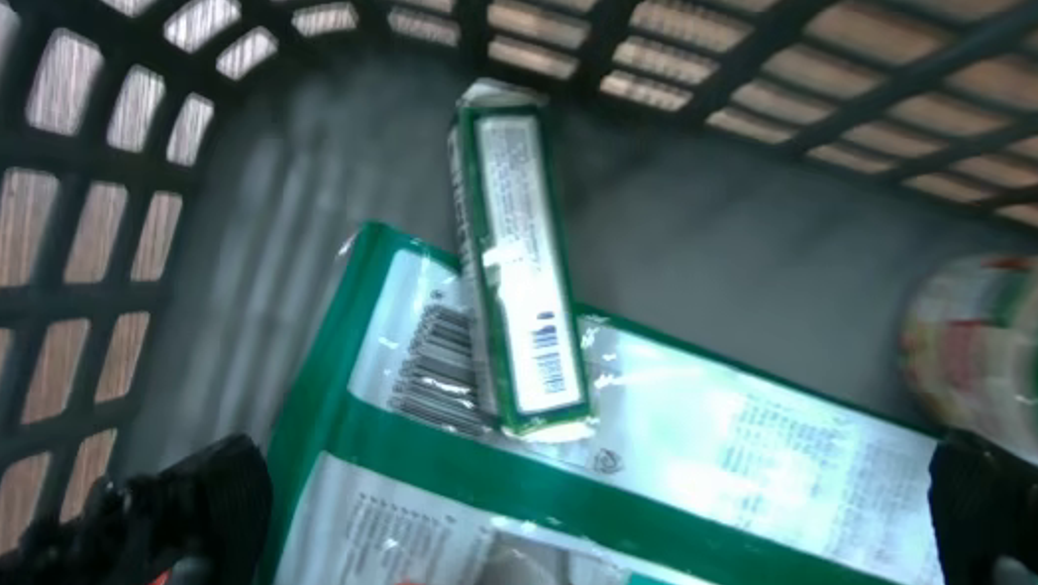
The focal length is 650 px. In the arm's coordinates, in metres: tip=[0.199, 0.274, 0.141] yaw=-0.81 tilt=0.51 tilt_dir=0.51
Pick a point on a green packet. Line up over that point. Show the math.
Green packet: pixel (531, 381)
Spot straight below the gripper: (557, 376)
Offset right in the picture ≈ -0.008 m
Offset up in the picture ≈ -0.001 m
Picture right, in the arm's axes = (cos(yaw), sin(yaw)) = (cos(-0.81), sin(-0.81)) = (0.689, -0.724)
Picture up, in the arm's axes = (-sin(yaw), cos(yaw)) = (0.724, 0.689)
Move = offset right × picture right + offset up × picture up = -0.008 × (0.689, -0.724) + (-0.001) × (0.724, 0.689) = (-0.006, 0.005) m
Target = tip + move = (0.199, 0.274) + (-0.006, 0.005) = (0.193, 0.279) m
Length of the move = √((-0.006)² + 0.005²) = 0.008 m
Lined up already (within 0.02 m)? 0.008 < 0.02, so yes
